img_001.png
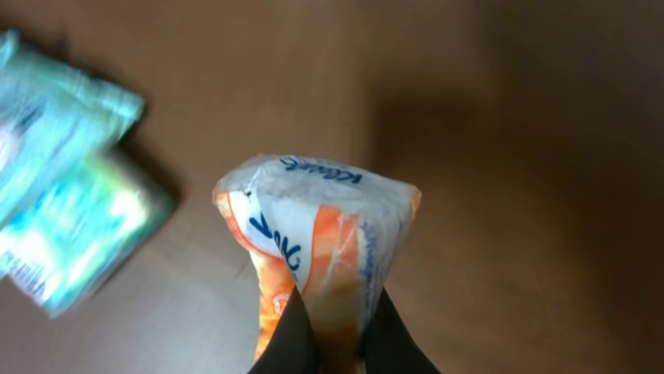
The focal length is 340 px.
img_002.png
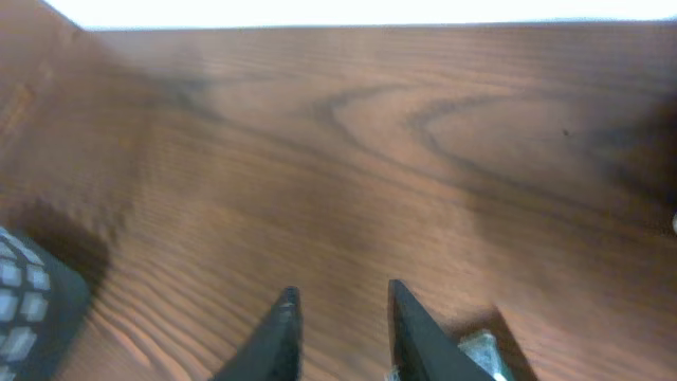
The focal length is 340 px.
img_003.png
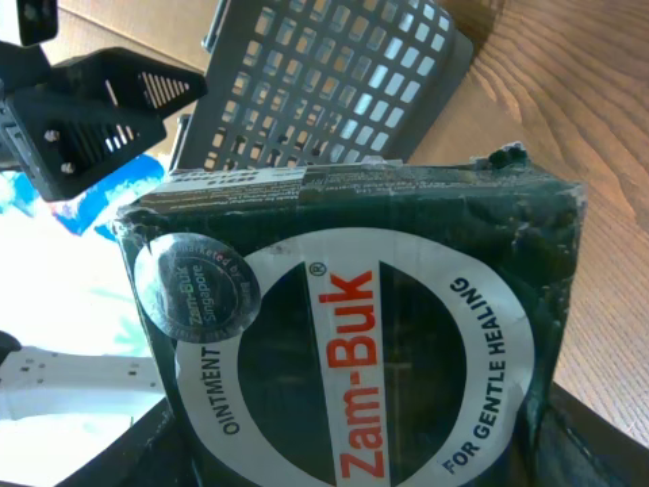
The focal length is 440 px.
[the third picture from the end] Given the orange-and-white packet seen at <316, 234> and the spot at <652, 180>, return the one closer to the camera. The orange-and-white packet seen at <316, 234>.
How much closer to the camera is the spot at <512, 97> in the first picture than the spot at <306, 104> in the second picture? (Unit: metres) 0.126 metres.
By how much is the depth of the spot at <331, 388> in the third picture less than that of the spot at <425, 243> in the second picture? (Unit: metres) 0.172 metres.
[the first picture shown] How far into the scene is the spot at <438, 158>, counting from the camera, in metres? 0.196 metres.
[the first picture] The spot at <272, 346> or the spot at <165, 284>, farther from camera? The spot at <165, 284>.
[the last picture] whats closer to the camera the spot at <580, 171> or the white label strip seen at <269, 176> The white label strip seen at <269, 176>.
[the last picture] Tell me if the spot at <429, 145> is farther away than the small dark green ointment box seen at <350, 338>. Yes.
